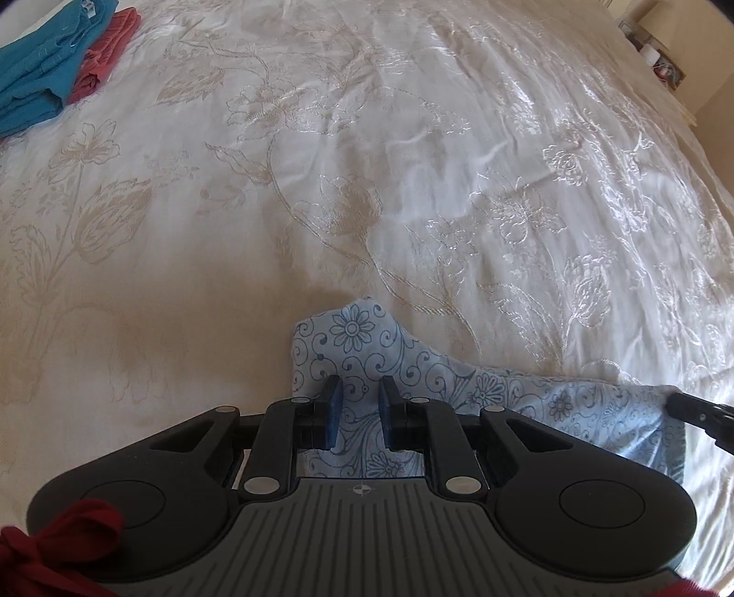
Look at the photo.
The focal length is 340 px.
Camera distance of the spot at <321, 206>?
~19.3 centimeters.

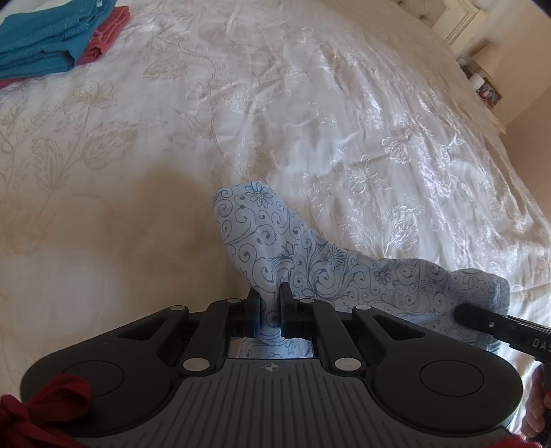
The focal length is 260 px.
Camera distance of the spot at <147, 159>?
~20.6 centimeters.

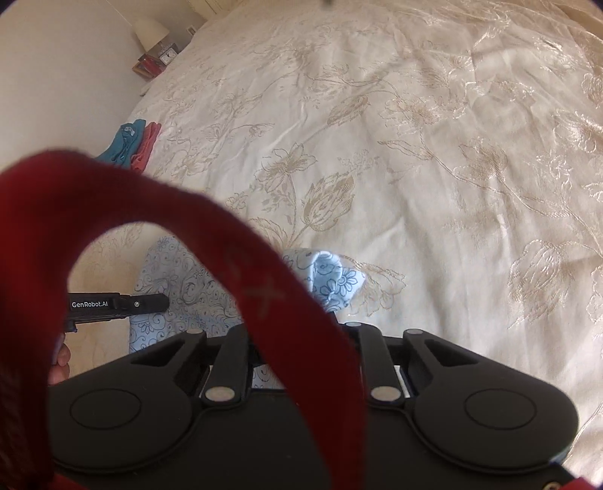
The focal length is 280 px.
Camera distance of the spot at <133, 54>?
~131.5 centimeters.

